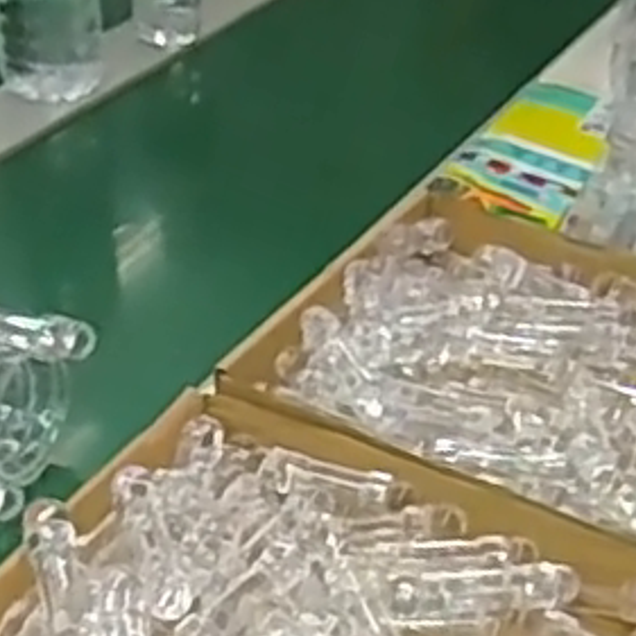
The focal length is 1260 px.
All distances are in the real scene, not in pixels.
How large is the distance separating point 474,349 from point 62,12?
1.727 ft

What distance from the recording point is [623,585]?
63.2 cm

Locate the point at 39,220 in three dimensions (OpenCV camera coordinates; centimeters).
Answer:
(-23.8, -8.0, 112.4)

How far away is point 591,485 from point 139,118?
0.67m

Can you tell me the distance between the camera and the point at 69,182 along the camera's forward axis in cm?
114.5

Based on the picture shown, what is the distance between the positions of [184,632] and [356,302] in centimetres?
28.6

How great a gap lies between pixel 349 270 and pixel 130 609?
32.1 centimetres

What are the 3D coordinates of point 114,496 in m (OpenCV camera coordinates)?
(-0.101, 0.090, 0.630)

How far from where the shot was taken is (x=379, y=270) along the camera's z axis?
829 mm

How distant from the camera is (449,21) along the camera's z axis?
1855mm

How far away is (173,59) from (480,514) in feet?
2.31

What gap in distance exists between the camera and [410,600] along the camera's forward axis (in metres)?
0.61

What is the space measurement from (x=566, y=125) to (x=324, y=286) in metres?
0.47

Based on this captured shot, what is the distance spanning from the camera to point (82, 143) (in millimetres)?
1151

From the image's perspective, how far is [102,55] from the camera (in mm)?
1213

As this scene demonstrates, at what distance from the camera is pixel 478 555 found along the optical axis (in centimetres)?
64.2

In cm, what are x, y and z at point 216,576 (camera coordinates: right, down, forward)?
(-4.9, 12.3, 59.6)

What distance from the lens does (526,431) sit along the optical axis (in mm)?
719
